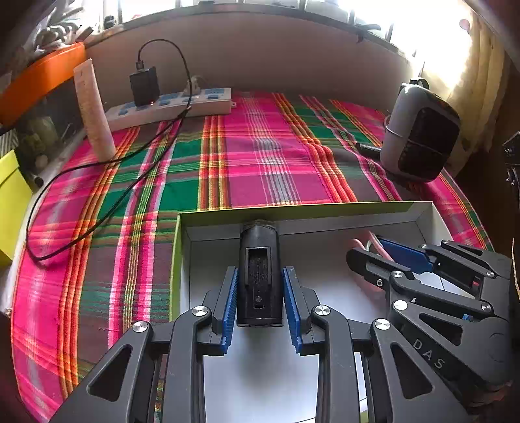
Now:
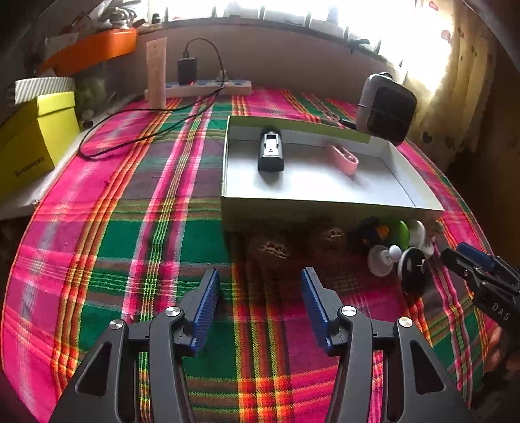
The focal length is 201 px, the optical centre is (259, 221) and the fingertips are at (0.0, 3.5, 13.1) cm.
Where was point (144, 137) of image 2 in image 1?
[83, 230]
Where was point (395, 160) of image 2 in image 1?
[436, 228]
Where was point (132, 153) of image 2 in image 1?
[72, 266]
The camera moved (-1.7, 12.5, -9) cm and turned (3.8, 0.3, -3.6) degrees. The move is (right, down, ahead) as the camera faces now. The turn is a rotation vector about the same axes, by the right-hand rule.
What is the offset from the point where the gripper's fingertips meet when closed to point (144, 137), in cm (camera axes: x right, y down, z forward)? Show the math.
Same point in image 1: (83, 230)
Lens distortion: too large to triangulate
Depth by eye ~ 22.0 cm
Right of the camera ~ -15.4 cm
Down from the camera ~ -11.3 cm
From the fingertips = (right, down, depth) - fingertips = (-15.4, -11.3, 22.0) - (0.0, 3.5, 13.1) = (-15.4, -14.8, 8.9) cm
Between the fingers? no
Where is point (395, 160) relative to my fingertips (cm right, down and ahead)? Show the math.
Same point in image 1: (436, 228)
Lens distortion: too large to triangulate
Depth by eye ~ 23.7 cm
Right of the camera ~ 20.0 cm
Down from the camera ~ -8.9 cm
From the fingertips = (right, down, depth) - fingertips = (20.0, -8.9, 23.7) - (0.0, 3.5, 13.1) = (20.0, -12.4, 10.6) cm
Between the fingers? no
